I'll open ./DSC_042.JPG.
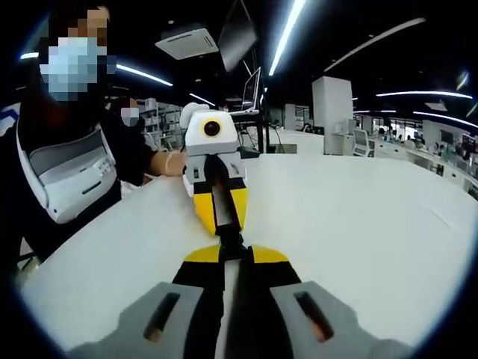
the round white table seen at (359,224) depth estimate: 14.9 cm
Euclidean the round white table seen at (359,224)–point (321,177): 19.1 cm
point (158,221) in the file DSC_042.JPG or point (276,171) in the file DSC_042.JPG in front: Point (158,221) in the file DSC_042.JPG
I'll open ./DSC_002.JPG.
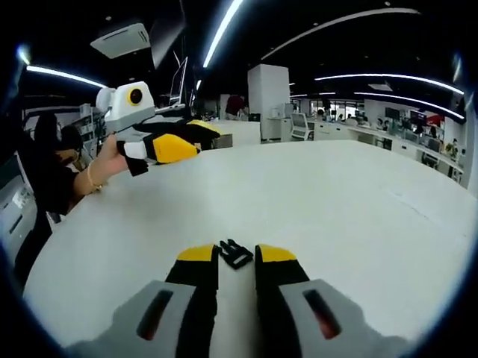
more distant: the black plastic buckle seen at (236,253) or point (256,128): Point (256,128)
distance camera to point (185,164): 39.5 cm
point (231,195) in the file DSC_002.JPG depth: 22.6 cm
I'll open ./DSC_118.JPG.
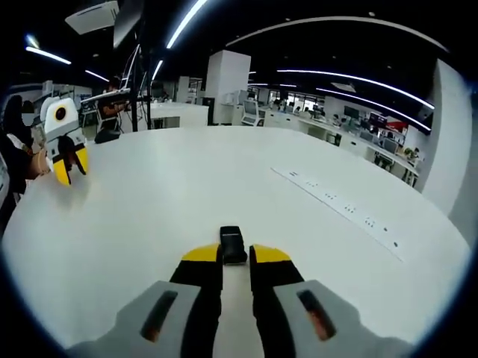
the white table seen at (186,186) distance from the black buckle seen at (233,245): 12.1 cm
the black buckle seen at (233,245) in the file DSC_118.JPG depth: 12.8 cm
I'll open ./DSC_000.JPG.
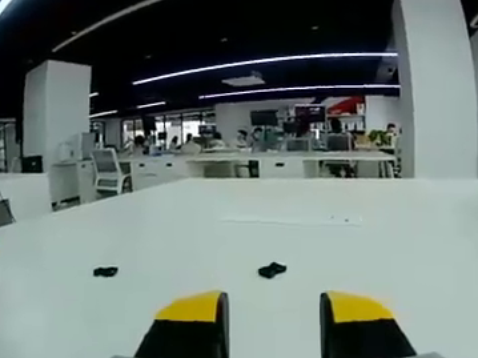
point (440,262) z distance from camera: 27.1 cm
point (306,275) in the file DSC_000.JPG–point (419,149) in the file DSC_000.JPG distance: 301.5 cm
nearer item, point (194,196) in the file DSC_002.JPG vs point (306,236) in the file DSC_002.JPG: Point (306,236) in the file DSC_002.JPG
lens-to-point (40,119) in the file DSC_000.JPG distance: 403.8 cm
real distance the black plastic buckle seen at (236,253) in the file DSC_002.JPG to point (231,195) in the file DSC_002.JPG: 11.3 cm
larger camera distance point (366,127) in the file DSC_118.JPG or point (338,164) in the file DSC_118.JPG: Point (366,127) in the file DSC_118.JPG
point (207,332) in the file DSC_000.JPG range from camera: 8.0 cm
